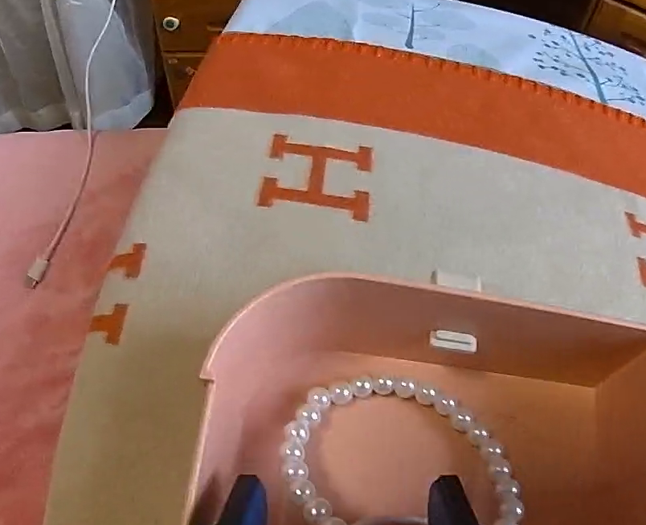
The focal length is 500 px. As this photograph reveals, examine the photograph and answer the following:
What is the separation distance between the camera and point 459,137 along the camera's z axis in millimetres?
233

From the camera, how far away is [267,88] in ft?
0.818

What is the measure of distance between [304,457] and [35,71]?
114.8 centimetres

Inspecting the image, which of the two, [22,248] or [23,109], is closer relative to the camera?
[22,248]

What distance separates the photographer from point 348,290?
132mm

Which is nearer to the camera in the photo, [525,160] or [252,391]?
[252,391]

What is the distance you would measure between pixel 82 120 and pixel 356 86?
38.56 inches

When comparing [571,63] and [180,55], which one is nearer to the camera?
[571,63]

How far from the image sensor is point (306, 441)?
14.7 centimetres

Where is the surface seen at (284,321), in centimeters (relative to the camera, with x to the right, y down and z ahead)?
(-1.1, 1.6, 13.7)

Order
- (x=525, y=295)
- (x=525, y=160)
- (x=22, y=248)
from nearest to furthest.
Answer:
(x=525, y=295) → (x=525, y=160) → (x=22, y=248)

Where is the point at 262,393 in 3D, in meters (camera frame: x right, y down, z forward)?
(-0.020, 0.041, 0.153)

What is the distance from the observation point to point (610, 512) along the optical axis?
126 mm

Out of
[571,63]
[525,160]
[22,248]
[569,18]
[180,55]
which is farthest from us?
[180,55]

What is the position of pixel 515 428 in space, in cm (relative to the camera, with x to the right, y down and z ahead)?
(6.6, 5.5, 15.3)

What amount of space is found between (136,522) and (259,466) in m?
0.046

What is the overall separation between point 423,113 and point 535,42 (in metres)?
0.143

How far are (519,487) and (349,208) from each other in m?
0.126

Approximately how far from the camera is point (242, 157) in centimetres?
22.0

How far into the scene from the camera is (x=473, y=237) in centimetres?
19.9

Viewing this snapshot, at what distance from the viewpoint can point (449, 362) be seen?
0.522 feet

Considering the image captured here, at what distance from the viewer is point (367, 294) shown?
13.3 centimetres
